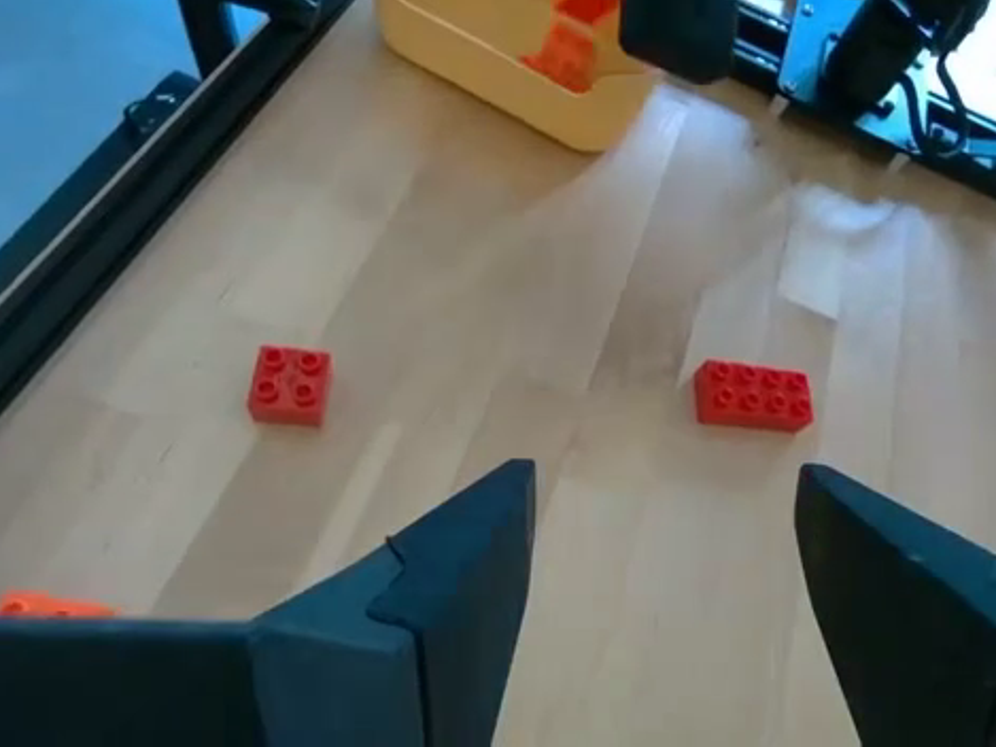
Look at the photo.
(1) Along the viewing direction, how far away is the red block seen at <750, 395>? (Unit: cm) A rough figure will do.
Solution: 39
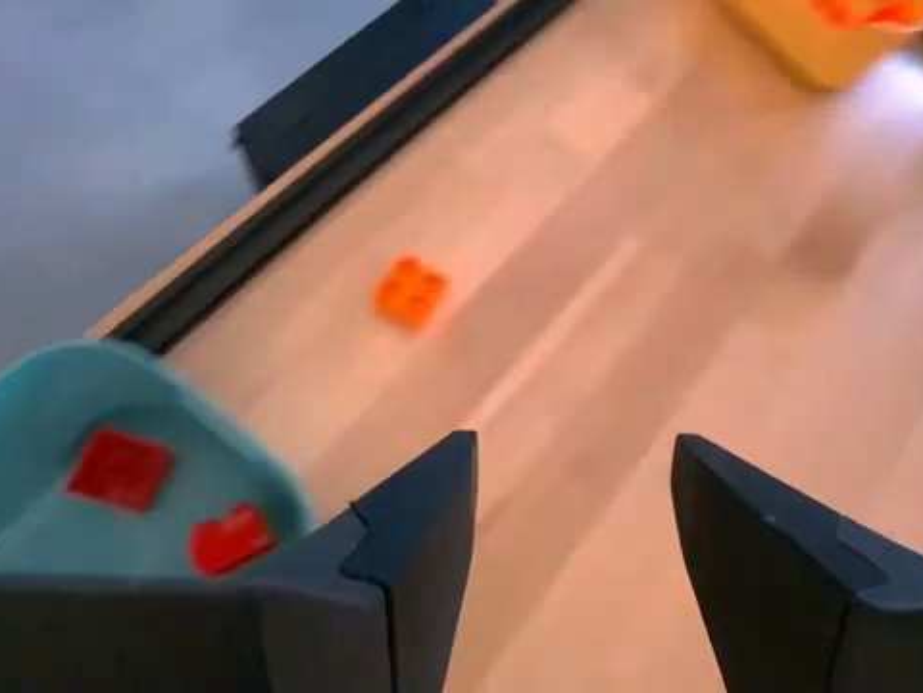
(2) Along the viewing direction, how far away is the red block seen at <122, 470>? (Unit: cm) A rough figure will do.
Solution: 30
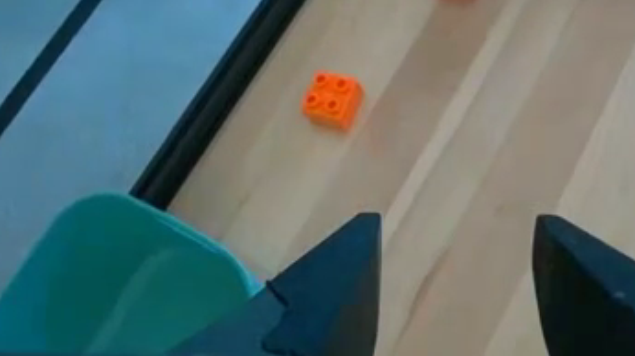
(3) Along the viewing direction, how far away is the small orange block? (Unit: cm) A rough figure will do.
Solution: 41
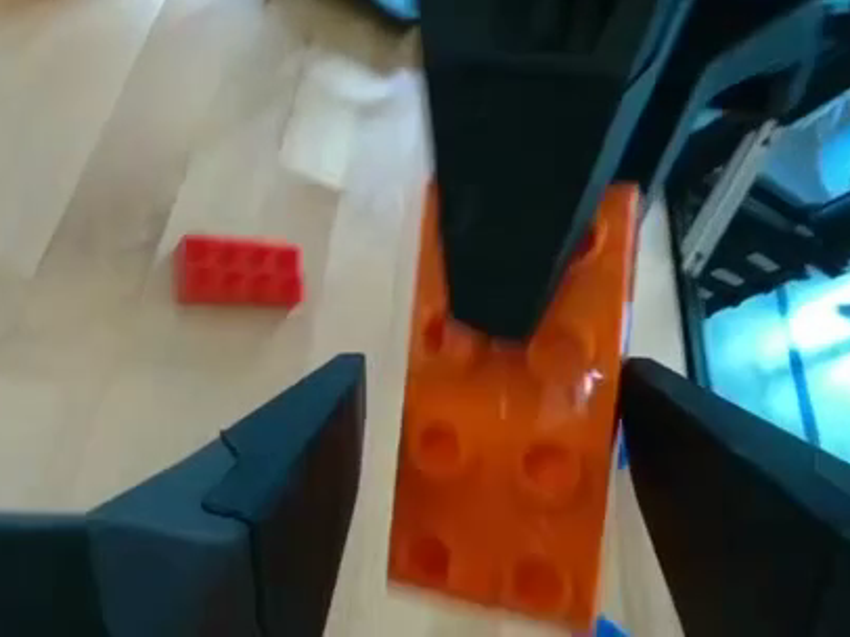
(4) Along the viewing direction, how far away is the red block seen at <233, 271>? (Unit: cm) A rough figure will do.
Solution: 36
